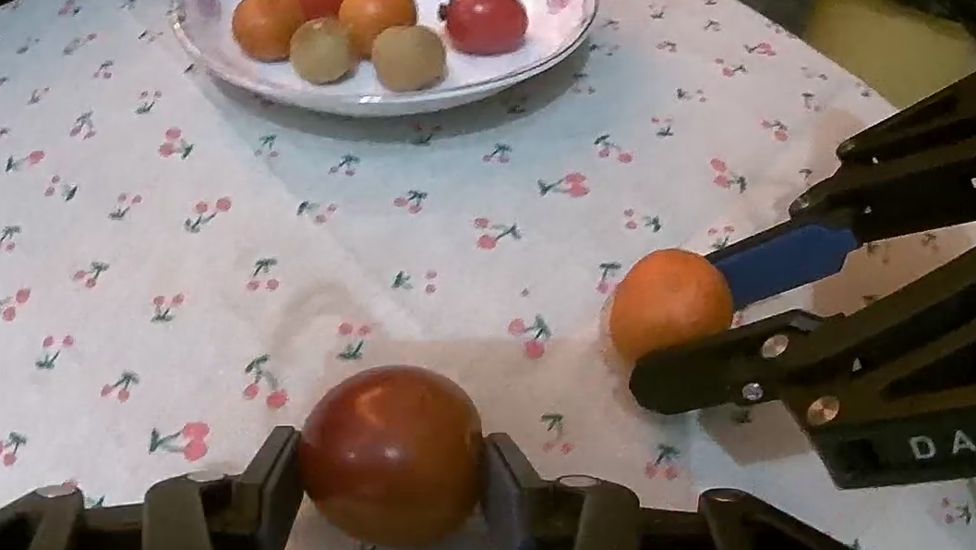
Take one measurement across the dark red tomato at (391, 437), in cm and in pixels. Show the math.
Real span ≈ 3.8 cm
Edges: (385, 545), (396, 366)
Apparent span = √((396 - 385)² + (545 - 366)²) = 179 px
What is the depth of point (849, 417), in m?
0.10
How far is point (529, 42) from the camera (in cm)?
28.0
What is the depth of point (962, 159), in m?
0.12
